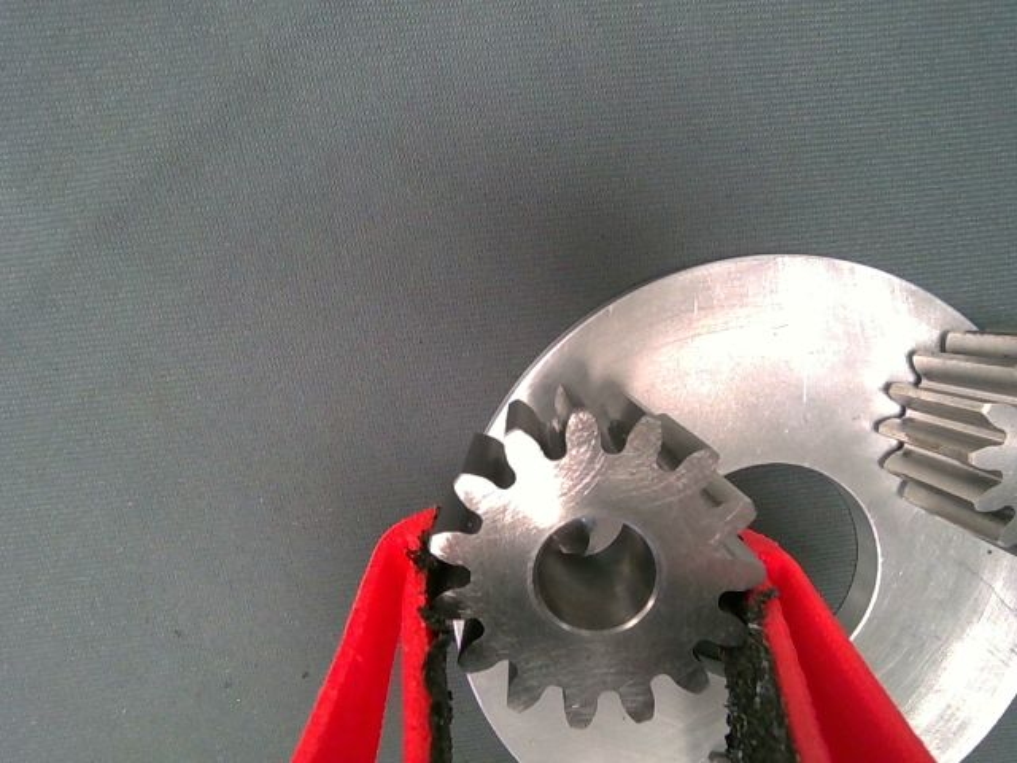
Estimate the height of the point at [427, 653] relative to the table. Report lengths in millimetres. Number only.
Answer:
55
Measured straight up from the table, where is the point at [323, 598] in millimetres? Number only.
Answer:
0
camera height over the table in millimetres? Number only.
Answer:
125
